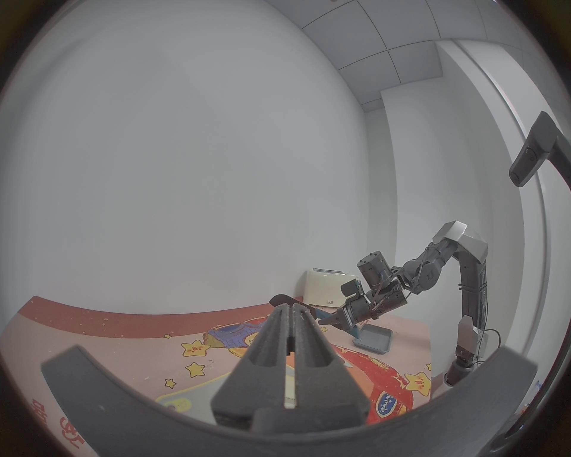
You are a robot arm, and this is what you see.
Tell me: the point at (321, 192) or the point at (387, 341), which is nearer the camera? The point at (387, 341)
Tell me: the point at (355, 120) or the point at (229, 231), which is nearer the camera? The point at (229, 231)
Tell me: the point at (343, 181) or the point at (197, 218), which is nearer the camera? The point at (197, 218)
